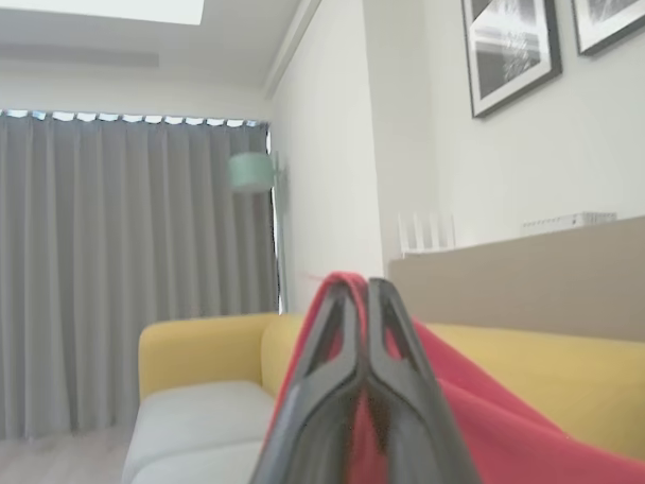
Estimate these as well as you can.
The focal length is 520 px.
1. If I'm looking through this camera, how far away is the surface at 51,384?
132.9 inches
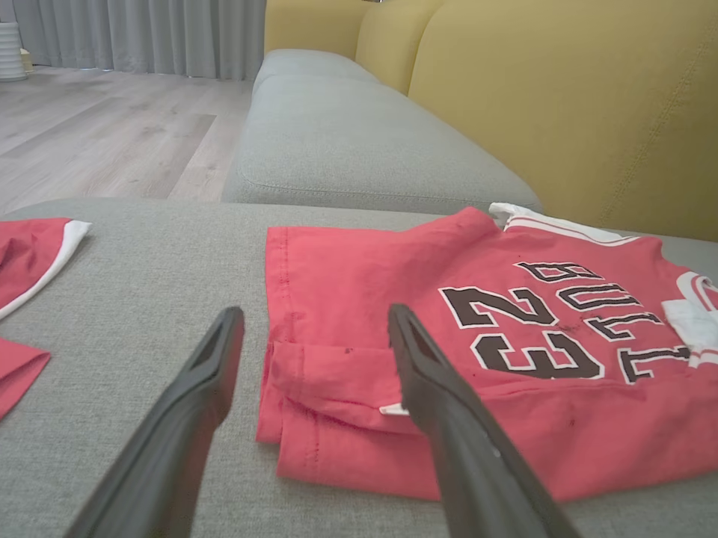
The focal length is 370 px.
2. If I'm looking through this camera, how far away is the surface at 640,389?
8.8 inches
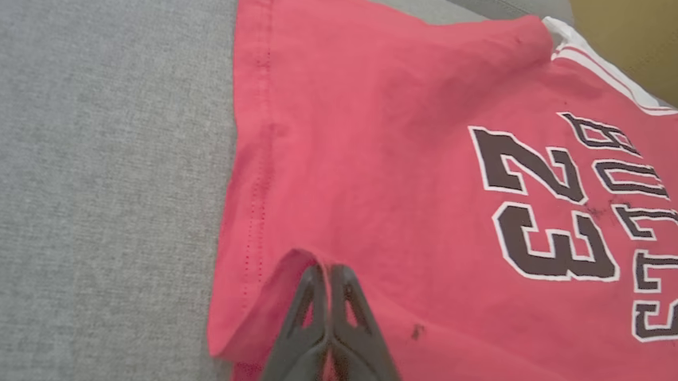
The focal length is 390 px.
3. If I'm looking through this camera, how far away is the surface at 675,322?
8.2 inches
